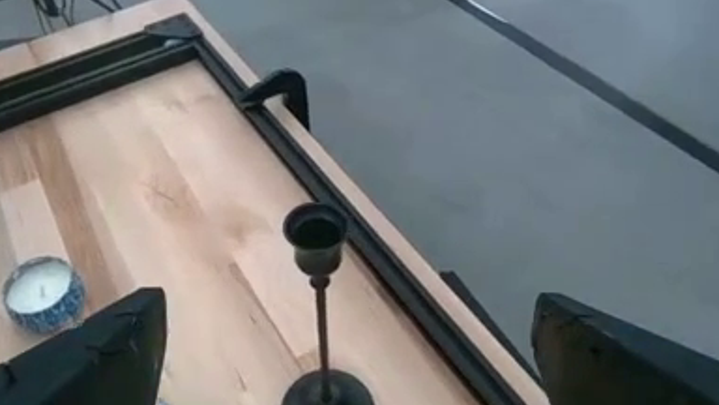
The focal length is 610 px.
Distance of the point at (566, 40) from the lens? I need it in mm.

2226 mm.

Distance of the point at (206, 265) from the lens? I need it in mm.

525 mm.

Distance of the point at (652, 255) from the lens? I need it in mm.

1580 mm.

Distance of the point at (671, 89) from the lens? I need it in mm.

2038 mm.

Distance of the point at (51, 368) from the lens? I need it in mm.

69 mm.

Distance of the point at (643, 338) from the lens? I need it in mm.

90 mm.

